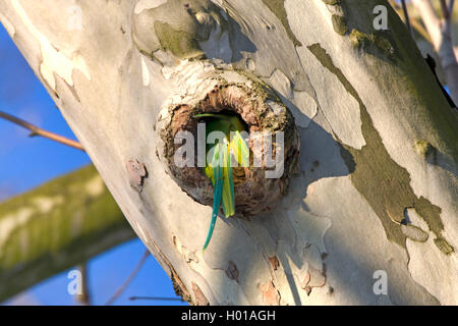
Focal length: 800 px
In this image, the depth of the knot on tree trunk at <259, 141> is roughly 106.7 cm.
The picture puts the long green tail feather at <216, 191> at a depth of 106.2 cm.
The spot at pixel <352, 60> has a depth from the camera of 116.0 cm.
